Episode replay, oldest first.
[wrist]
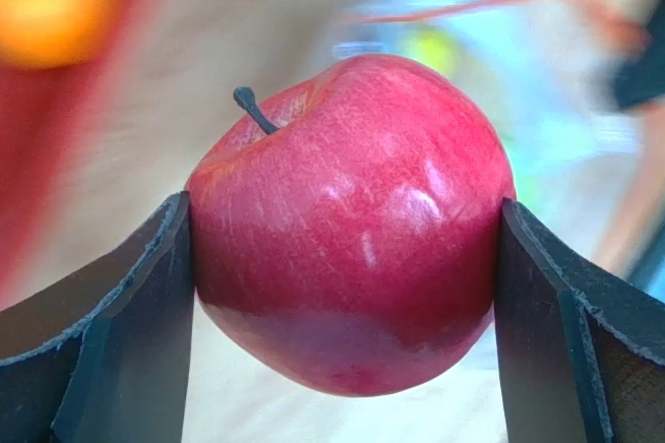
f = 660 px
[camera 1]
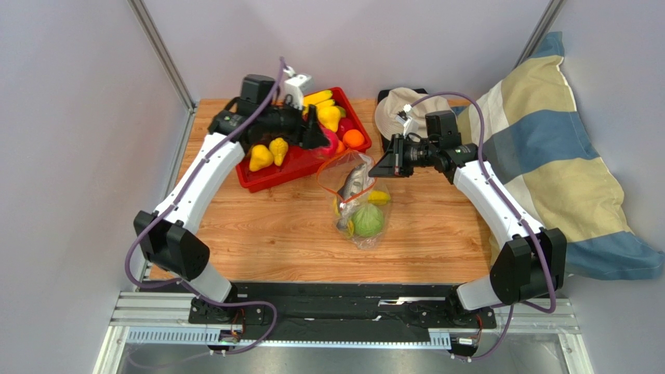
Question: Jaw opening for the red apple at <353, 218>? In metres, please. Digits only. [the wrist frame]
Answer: 0.068

